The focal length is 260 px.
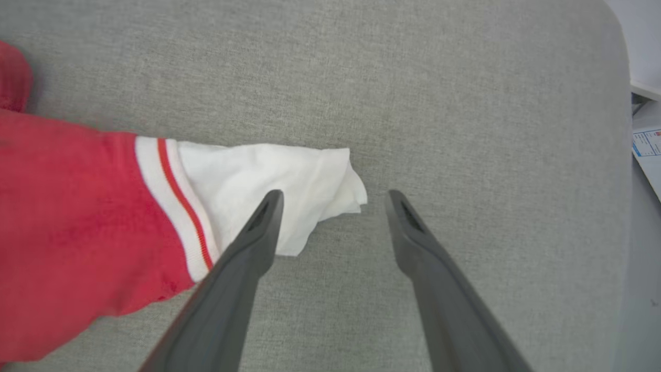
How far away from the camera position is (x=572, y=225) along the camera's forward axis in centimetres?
19.5

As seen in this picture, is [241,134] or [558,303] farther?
[558,303]

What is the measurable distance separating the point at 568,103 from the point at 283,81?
0.233 metres

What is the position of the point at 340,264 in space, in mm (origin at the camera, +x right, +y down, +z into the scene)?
(6, 50, 162)

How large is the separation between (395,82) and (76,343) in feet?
0.842

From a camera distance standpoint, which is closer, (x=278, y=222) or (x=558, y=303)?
(x=278, y=222)

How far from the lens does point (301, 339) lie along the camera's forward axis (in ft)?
0.516

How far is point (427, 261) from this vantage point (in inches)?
2.97

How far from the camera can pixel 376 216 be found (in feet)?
0.548

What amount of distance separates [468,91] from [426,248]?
15.7 centimetres

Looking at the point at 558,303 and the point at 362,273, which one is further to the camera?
the point at 558,303

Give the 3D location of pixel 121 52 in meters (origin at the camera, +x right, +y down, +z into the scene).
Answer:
(-0.128, -0.082, 0.150)

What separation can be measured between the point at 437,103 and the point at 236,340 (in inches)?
7.17

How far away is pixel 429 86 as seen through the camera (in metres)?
0.181

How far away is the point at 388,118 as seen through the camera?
17.3 centimetres

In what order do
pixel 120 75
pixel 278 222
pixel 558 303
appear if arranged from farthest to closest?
pixel 558 303 → pixel 120 75 → pixel 278 222

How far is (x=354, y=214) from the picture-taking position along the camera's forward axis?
16.4 centimetres

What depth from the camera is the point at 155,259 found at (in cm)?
12.1

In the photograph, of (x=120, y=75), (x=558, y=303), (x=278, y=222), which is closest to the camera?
(x=278, y=222)

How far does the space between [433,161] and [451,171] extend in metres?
0.015

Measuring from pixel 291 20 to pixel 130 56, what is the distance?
0.103 metres

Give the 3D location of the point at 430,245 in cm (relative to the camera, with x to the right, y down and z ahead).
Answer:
(3.1, 1.8, 7.9)

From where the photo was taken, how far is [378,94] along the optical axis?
17.3cm
